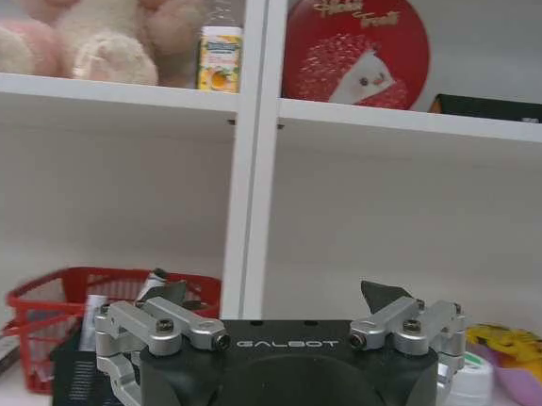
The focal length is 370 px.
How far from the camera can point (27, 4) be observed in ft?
1.469

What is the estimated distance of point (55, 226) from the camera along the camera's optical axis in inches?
22.25

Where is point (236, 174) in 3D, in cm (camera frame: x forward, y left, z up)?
(34.6, 3.3, 2.7)

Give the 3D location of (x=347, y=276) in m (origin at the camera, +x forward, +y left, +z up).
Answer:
(0.606, -0.124, -0.120)

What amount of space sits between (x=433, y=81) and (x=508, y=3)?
0.172 meters

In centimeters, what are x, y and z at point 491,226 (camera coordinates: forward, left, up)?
(61.5, -36.2, -3.9)

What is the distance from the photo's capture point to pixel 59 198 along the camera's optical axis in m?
0.564

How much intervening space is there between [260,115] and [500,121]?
0.232 metres

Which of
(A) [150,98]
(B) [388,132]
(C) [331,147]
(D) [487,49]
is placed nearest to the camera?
(A) [150,98]

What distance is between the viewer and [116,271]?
563 mm

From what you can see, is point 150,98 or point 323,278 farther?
point 323,278

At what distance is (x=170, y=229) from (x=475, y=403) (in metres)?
0.462

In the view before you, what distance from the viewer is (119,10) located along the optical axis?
441 mm

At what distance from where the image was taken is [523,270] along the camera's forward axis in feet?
2.044

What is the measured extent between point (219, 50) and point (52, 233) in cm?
40.0

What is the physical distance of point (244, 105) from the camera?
1.129 ft

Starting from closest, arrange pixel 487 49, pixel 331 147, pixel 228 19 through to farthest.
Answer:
pixel 228 19 < pixel 331 147 < pixel 487 49

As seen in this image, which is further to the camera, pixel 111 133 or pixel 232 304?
pixel 111 133

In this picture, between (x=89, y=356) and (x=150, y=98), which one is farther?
(x=150, y=98)

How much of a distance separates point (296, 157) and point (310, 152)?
24mm

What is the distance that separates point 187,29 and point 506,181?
54.4 centimetres

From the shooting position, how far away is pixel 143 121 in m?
0.433

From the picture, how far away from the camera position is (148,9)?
47.2cm
